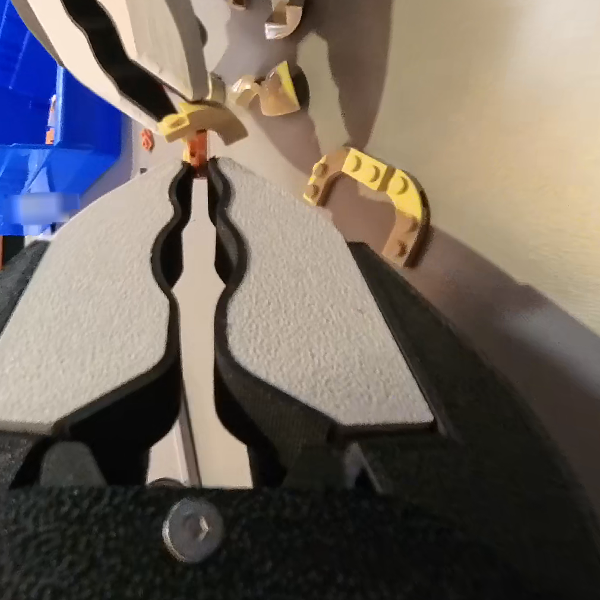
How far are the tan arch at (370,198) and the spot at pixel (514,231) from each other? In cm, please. 4.4
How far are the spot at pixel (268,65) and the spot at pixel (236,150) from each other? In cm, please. 4.0
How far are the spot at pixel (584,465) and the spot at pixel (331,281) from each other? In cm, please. 6.5
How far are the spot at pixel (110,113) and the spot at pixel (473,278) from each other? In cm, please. 28.9
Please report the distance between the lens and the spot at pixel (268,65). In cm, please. 18.8
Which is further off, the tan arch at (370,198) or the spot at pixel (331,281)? tan arch at (370,198)
